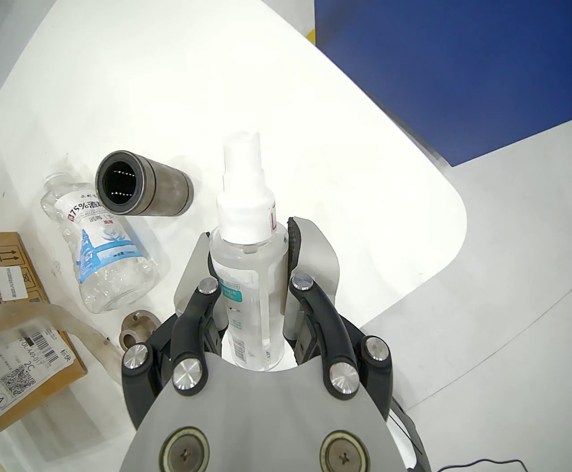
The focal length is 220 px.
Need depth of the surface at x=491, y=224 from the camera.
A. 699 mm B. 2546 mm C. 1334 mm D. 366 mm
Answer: A
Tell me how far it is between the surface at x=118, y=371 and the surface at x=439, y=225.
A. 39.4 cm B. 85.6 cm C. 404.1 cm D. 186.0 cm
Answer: A
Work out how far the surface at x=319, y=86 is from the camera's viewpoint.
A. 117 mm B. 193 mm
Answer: B
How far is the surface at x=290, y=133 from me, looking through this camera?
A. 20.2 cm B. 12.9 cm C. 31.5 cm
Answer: A
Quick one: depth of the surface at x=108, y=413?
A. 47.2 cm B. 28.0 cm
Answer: B
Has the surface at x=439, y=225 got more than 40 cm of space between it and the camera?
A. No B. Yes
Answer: A
